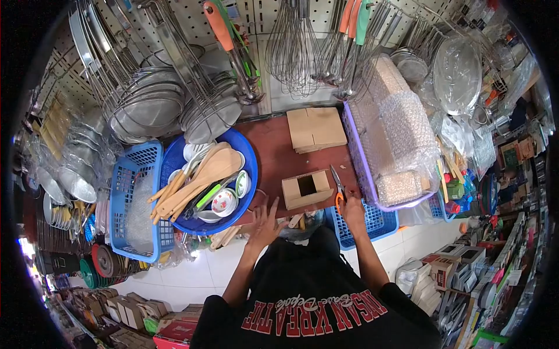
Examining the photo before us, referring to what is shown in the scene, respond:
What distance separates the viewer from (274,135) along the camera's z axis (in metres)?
0.65

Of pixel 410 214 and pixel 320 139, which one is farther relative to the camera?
pixel 410 214

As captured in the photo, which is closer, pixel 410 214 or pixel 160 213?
pixel 160 213

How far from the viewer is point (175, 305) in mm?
1159

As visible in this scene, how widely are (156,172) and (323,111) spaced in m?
0.65

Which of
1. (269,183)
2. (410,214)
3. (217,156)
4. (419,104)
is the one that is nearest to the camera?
(419,104)

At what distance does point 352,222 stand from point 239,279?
364 mm

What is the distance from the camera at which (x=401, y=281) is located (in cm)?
114.4

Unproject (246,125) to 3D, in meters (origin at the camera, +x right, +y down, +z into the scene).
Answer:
(-0.157, -0.193, 0.662)

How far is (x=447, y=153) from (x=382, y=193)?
0.60m

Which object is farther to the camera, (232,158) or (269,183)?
(269,183)

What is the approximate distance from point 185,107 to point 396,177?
613 millimetres

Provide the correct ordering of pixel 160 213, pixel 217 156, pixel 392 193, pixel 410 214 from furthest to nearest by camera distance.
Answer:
pixel 410 214, pixel 217 156, pixel 392 193, pixel 160 213

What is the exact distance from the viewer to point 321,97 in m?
0.70

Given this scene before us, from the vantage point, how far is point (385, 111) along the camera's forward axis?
0.38 metres

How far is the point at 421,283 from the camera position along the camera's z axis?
1.03 meters

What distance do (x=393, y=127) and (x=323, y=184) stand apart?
0.25 meters

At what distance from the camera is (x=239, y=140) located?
20.50 inches

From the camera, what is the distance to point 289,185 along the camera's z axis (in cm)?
51.0

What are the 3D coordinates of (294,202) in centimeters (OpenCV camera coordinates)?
(2.2, 7.1, 48.4)

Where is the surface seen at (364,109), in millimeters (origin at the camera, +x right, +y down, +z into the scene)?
(243, -208, 493)

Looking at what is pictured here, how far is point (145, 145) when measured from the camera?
0.49 meters

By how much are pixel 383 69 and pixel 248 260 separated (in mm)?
645
